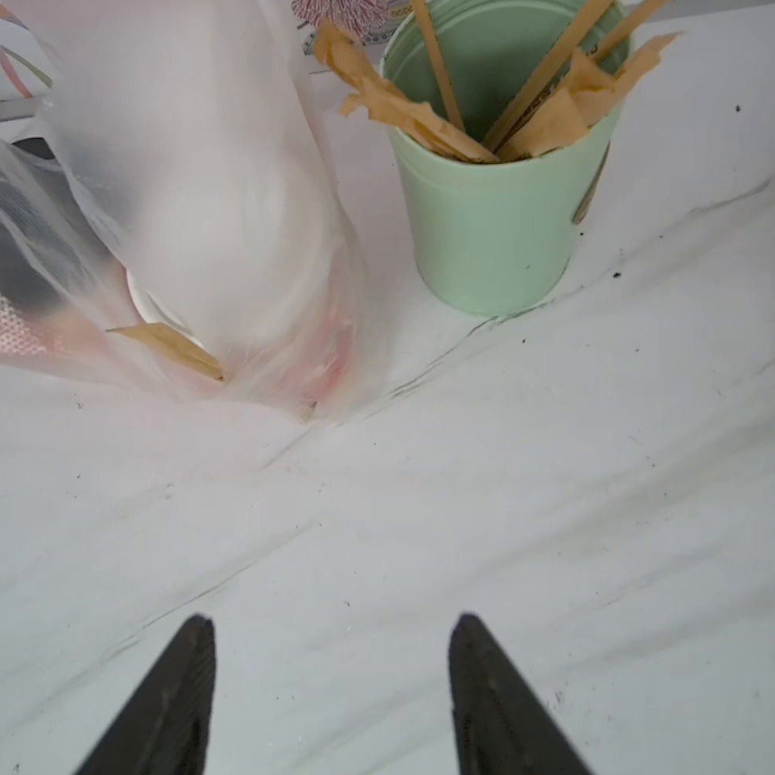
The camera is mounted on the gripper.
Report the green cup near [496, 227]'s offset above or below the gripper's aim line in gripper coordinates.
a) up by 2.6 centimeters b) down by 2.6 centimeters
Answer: a
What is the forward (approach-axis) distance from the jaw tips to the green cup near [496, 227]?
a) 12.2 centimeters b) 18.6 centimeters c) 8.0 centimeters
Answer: b
